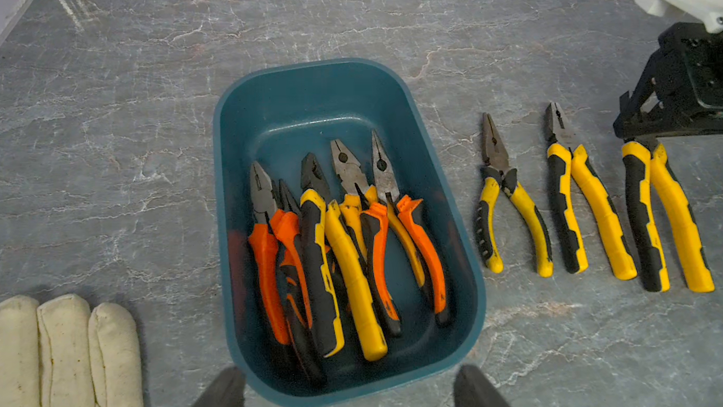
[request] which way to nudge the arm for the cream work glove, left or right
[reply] Left
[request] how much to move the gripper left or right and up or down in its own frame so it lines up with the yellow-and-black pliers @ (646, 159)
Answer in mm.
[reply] Right: 270 mm; down: 33 mm
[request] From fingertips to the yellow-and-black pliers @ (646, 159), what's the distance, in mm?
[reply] 354 mm
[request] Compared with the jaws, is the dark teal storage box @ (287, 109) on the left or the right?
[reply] Left
